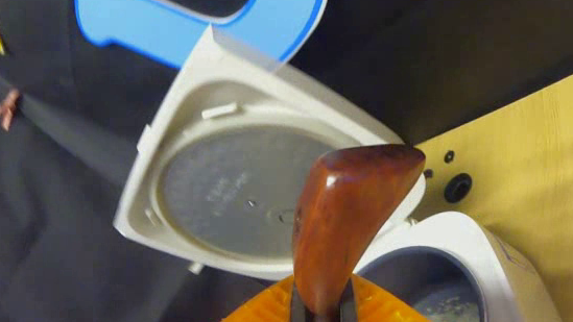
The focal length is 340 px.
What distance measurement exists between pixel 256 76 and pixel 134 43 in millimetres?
280

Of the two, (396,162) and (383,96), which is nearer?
(396,162)

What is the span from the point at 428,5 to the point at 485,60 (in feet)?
0.42

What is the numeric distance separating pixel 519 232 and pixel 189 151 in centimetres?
41.8

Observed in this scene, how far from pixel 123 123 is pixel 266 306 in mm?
578

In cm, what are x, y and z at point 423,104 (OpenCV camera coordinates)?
(20.1, -9.2, 45.4)

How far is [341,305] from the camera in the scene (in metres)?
0.11

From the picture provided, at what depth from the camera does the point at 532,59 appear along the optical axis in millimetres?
324

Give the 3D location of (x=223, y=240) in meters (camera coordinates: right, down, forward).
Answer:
(-0.063, 0.091, 0.322)

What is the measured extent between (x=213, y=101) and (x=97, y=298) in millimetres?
619

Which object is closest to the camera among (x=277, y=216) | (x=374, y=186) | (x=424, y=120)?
(x=374, y=186)

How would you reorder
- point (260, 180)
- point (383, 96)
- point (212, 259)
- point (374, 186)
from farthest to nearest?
point (383, 96) → point (212, 259) → point (260, 180) → point (374, 186)

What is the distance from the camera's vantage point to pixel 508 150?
1.438ft

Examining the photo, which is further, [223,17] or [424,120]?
[424,120]

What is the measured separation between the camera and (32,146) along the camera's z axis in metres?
0.60

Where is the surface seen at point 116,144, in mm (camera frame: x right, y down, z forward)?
(-367, -34, 651)

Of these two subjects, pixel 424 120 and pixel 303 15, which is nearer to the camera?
pixel 303 15

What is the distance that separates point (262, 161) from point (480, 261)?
7.72 inches

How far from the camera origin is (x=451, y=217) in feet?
0.89

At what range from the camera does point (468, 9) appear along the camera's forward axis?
273 millimetres

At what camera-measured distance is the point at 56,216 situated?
0.59 metres

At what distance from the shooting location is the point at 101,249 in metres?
0.62

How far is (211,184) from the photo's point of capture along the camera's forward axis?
26.7cm
